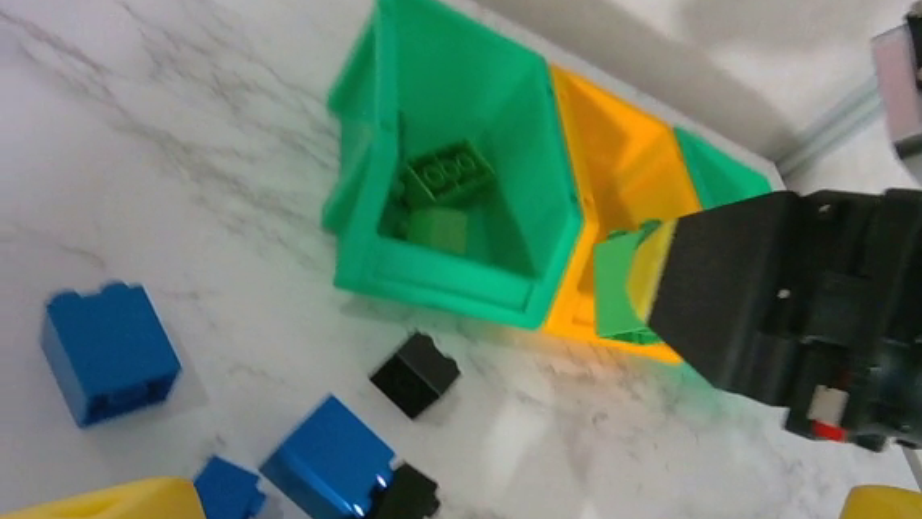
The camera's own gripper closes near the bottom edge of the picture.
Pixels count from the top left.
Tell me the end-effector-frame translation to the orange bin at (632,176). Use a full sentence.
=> The fingertips will meet the orange bin at (632,176) after a gripper-frame move of 3.3 inches right, 2.9 inches down and 16.2 inches forward.
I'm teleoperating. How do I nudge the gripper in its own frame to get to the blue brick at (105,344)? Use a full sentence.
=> In the end effector's own frame, reaching the blue brick at (105,344) takes a move of 5.8 inches left, 1.7 inches down and 4.6 inches forward.
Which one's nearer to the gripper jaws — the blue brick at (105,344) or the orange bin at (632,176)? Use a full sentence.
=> Comparing distances from the fingertips to the blue brick at (105,344) and to the orange bin, the shorter one belongs to the blue brick.
